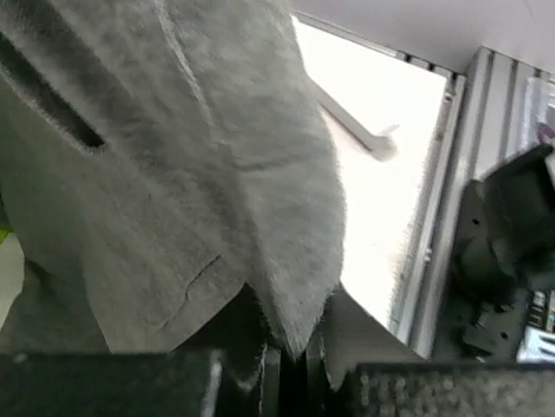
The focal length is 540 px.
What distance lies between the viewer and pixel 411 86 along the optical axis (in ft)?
1.933

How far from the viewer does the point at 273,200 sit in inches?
3.78

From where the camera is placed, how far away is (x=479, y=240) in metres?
0.431

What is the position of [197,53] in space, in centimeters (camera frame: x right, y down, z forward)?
(-1.4, -2.7, 9.5)

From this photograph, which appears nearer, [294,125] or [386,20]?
[294,125]

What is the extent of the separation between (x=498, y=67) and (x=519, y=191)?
0.324 metres

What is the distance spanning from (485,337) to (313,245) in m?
0.376

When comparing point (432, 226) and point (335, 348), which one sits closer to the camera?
point (335, 348)

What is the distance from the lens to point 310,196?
0.326 feet

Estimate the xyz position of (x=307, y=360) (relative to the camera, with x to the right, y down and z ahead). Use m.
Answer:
(0.004, 0.022, 0.078)

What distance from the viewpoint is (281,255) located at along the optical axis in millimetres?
94

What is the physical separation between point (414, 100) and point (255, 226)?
1.711 feet

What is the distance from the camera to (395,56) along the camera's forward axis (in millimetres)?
634

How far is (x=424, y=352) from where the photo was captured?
0.428 metres

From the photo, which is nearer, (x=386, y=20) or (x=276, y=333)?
(x=276, y=333)

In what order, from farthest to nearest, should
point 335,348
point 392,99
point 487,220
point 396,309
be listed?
point 392,99 > point 396,309 > point 487,220 > point 335,348

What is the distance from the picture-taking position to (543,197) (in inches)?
13.50

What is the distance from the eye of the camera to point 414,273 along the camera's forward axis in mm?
465

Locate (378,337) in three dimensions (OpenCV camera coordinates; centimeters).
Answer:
(1.6, 2.0, 8.5)

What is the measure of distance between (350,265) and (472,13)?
35.0 centimetres

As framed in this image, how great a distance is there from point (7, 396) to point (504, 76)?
26.25 inches

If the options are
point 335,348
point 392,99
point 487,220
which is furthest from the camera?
point 392,99

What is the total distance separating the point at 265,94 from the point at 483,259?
1.191 feet
